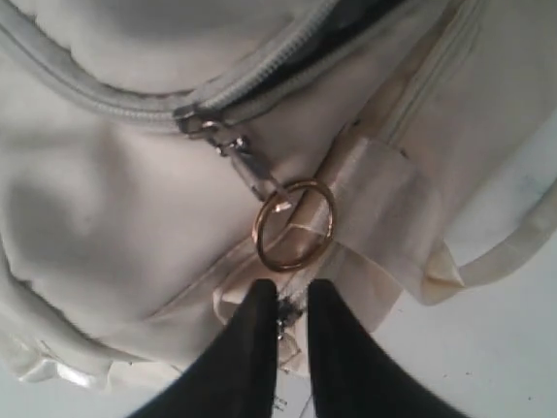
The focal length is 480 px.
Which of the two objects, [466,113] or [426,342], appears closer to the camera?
[466,113]

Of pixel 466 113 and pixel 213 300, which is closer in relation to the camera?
pixel 213 300

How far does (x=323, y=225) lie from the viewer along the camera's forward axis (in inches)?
6.07

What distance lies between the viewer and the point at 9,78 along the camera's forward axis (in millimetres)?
143

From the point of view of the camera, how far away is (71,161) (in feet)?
0.421

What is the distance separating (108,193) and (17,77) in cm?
4.8

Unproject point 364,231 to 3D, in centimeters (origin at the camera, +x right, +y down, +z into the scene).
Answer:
(2.9, 0.7, 16.0)

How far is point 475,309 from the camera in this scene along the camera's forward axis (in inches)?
11.88

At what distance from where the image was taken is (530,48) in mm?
251

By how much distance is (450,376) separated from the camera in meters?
0.076

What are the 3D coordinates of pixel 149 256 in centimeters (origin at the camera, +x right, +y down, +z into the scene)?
(-3.6, 1.3, 13.6)

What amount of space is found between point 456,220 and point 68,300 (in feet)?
0.746

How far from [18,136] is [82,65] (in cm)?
3.1

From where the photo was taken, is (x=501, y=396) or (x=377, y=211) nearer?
(x=377, y=211)

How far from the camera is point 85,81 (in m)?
0.125

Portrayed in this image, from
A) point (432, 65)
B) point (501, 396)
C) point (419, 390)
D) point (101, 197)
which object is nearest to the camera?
point (419, 390)

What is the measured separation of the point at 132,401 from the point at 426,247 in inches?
5.82

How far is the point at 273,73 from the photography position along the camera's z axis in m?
0.120

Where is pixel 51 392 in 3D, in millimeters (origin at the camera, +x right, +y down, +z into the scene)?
(-145, 117, 316)

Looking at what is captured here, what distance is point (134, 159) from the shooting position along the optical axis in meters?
0.130

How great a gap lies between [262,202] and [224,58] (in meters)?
0.042

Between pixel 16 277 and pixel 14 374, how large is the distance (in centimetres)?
23.6

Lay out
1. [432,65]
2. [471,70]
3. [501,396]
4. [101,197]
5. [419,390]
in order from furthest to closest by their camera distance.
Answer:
[501,396] → [471,70] → [432,65] → [101,197] → [419,390]
